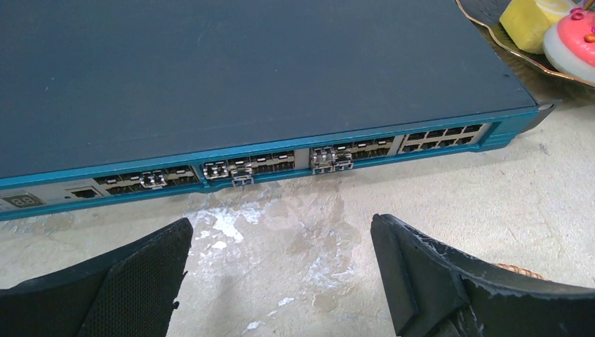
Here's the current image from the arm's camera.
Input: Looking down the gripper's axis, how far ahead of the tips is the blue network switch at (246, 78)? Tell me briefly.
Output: Roughly 112 millimetres ahead of the tips.
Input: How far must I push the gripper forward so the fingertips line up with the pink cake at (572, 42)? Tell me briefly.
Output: 144 millimetres forward.
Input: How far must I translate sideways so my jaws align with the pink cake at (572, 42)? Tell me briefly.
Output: Estimate: 213 millimetres right.
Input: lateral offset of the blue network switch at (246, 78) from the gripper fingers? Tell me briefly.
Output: About 31 millimetres left, I think.
